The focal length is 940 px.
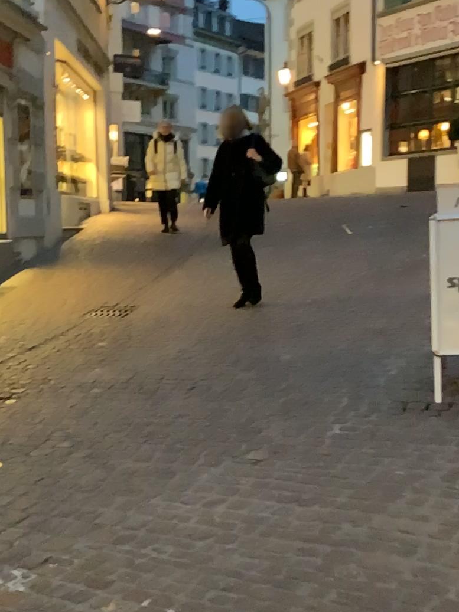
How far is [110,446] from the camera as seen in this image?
4.35m

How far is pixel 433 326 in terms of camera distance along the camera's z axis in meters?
4.70

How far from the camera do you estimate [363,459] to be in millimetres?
3913

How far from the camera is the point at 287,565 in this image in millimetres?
2976

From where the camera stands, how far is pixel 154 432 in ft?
14.8

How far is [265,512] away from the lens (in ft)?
11.3

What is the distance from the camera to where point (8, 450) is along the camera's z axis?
14.4 feet

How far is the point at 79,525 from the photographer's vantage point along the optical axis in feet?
11.4
